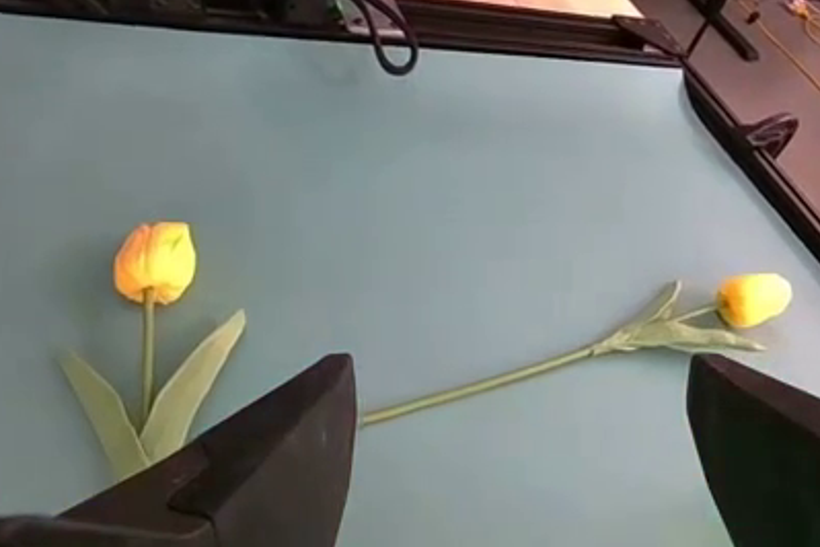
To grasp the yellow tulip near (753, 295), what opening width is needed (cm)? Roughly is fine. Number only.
3
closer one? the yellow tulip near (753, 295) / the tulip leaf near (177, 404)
tulip leaf
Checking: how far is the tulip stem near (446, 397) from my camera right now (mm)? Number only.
343
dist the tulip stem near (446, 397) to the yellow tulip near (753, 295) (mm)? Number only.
221
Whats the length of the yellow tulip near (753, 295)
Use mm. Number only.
50
